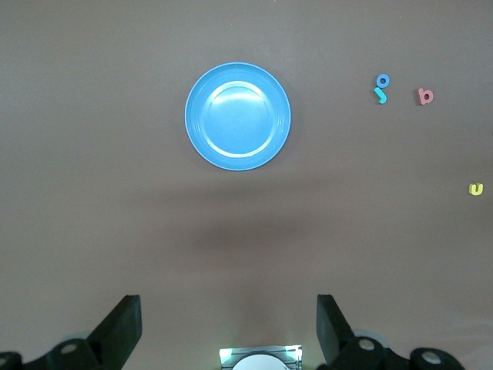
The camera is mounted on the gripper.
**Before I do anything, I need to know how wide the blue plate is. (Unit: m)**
Around 0.197 m, I'd say.

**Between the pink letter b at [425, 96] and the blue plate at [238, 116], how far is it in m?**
I'd say 0.366 m.

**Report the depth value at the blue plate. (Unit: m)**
That's 0.572 m.

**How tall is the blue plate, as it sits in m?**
I'd say 0.018 m.

